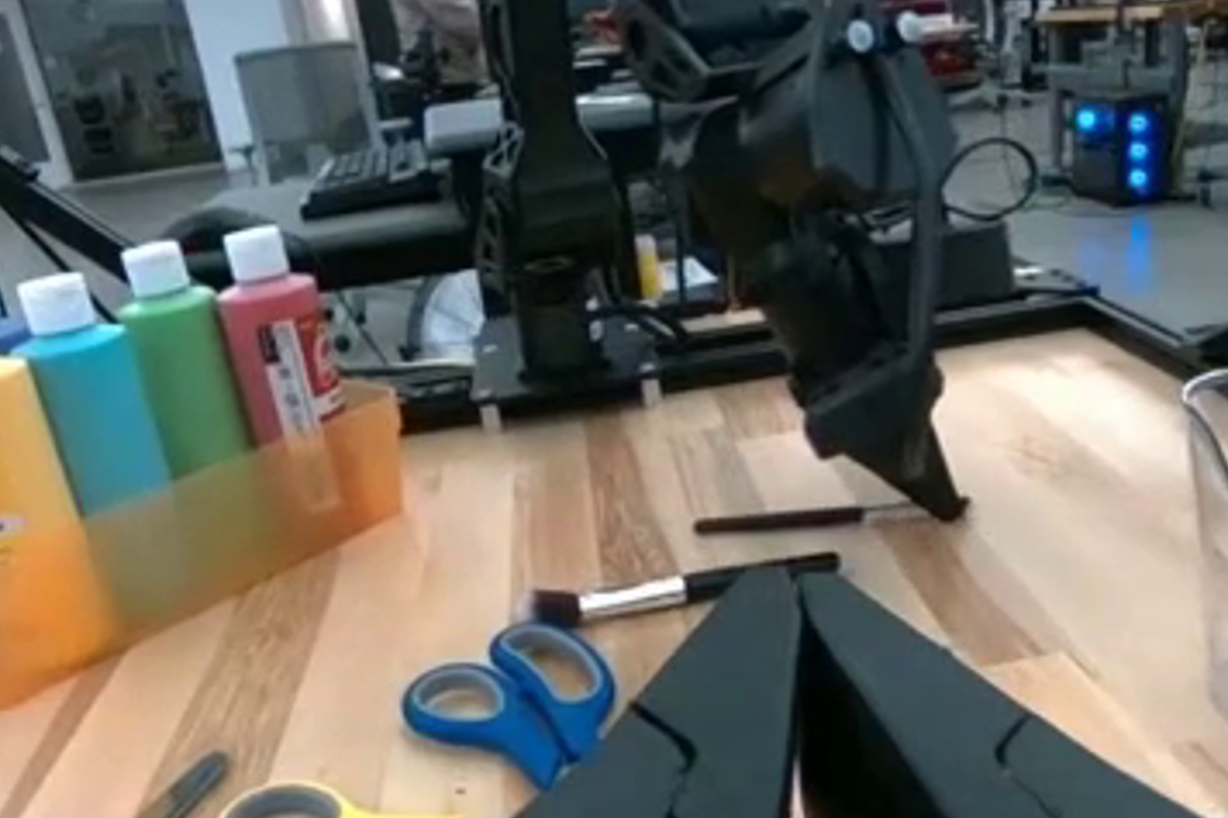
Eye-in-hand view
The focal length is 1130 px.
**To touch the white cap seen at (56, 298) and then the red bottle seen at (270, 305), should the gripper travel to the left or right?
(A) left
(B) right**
B

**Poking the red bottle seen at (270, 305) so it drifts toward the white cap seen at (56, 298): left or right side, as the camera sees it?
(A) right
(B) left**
A

